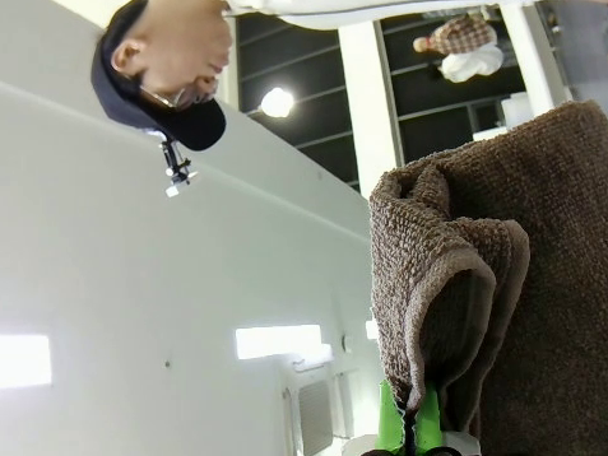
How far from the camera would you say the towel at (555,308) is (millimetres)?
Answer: about 135 millimetres
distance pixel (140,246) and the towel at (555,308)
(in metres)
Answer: about 2.080 metres
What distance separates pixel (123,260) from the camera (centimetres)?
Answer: about 192.9 centimetres
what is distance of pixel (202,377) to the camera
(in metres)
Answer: about 2.207 metres
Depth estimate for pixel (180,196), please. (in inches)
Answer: about 93.5 inches
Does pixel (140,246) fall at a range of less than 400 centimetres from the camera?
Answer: yes
